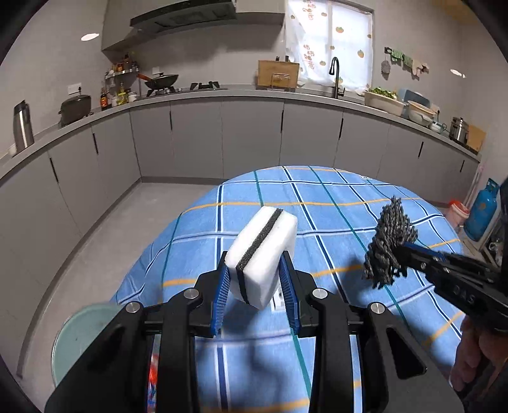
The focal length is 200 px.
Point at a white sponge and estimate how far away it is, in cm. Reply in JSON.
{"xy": [262, 251], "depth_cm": 10.5}
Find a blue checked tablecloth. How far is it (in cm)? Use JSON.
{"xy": [317, 203], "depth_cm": 37.6}
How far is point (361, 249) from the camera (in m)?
0.282
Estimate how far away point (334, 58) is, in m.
1.171
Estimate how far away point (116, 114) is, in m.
1.087
